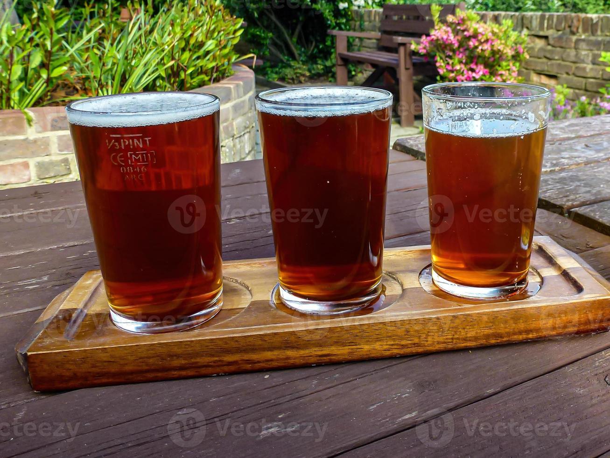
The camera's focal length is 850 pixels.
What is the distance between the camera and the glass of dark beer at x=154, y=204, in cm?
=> 33.7
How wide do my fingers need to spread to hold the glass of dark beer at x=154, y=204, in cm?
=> 5.4
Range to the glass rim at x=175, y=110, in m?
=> 0.327
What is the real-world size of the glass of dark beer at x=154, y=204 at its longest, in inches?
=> 3.8
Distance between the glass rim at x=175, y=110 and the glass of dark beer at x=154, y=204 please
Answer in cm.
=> 3.9
